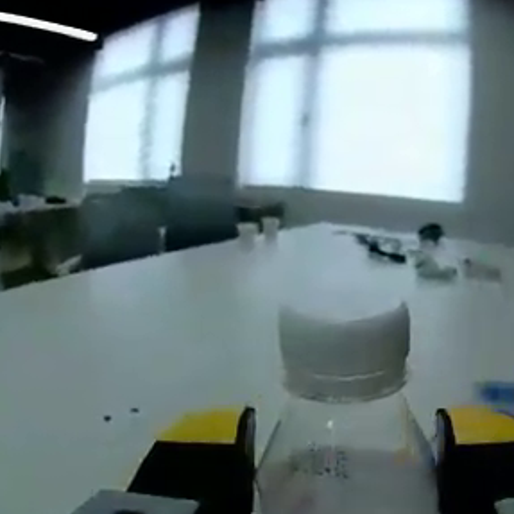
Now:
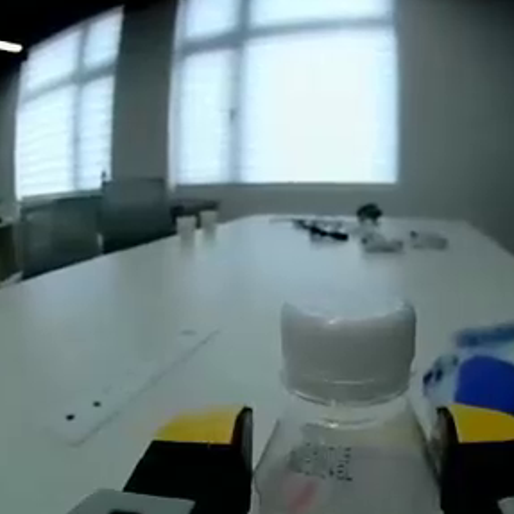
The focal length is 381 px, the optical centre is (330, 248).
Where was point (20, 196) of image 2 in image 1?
[88, 179]
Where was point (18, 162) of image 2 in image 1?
[88, 146]
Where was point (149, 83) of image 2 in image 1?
[223, 82]
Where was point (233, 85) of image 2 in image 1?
[307, 91]
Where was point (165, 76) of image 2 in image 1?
[239, 76]
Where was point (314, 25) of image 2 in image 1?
[389, 38]
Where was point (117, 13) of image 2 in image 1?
[193, 11]
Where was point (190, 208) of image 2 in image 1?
[254, 212]
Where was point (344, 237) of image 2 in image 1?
[402, 259]
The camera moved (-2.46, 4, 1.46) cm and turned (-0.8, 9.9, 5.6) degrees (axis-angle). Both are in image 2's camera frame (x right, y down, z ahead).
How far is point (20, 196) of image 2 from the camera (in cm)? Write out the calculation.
Same point in image 1: (88, 179)
Lens distortion: too large to triangulate
Depth ~ 324.8 cm
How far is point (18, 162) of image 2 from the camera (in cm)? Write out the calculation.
Same point in image 1: (88, 146)
Lens distortion: too large to triangulate
Depth ~ 318.3 cm
